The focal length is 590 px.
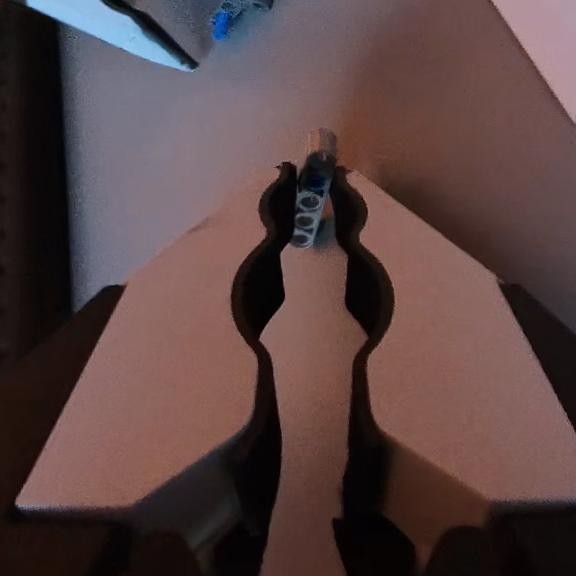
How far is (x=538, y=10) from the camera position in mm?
122

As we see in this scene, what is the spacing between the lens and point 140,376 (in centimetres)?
8.3

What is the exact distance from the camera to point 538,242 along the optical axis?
11.9 centimetres

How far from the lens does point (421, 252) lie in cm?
10.1

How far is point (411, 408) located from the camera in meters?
0.076

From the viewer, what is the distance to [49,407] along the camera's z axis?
79 millimetres

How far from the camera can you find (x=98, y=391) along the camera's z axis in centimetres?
8.1
